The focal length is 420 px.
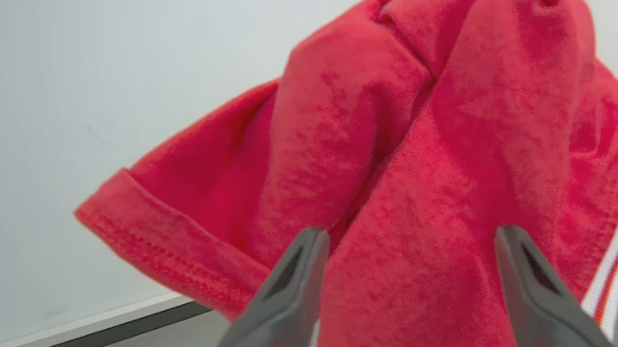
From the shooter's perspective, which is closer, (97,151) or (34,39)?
(34,39)

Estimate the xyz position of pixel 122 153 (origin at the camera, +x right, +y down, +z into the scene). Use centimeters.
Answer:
(-24.3, -2.5, 62.4)

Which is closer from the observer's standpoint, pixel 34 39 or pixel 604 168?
pixel 604 168

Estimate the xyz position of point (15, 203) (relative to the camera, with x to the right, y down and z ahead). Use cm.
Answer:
(-36.5, 4.1, 60.3)

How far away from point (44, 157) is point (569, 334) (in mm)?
644

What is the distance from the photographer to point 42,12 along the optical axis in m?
0.525

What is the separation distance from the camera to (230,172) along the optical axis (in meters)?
0.151

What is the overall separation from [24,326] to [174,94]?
1.352 ft

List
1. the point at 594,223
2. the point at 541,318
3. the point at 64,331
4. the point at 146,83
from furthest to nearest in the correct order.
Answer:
1. the point at 64,331
2. the point at 146,83
3. the point at 594,223
4. the point at 541,318

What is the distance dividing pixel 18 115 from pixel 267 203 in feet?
1.749

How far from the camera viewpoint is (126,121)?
0.607 m

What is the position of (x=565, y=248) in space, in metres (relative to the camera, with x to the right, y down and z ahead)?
(0.078, 0.023, 0.114)

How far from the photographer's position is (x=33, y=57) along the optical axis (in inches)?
21.29

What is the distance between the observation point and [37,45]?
0.537 metres

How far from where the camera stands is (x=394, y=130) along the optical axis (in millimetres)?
131

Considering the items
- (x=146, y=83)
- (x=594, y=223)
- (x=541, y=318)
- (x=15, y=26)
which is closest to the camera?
(x=541, y=318)

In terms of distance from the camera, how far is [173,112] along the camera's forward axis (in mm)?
624

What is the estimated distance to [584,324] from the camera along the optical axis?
6.4cm

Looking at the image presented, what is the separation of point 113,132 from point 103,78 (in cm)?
7.1

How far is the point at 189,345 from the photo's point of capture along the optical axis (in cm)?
77.6

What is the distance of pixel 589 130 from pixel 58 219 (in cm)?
66.6

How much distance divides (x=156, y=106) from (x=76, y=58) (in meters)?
0.100

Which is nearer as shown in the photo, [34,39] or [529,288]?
[529,288]
